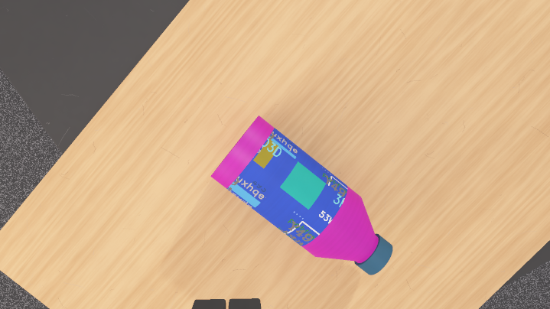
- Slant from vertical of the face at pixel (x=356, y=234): 55 degrees
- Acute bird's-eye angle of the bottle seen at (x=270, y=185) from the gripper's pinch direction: 39 degrees
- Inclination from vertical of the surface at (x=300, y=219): 74 degrees
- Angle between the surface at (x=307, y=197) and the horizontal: 15 degrees
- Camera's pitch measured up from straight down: 9 degrees
